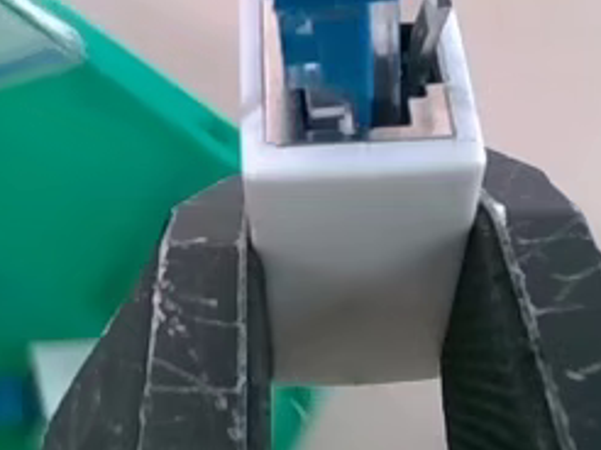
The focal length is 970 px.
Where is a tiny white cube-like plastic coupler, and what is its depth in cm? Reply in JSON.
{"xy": [362, 221], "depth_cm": 7.7}
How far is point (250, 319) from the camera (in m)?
0.071
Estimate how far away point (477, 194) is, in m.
0.076
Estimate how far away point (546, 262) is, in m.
0.072
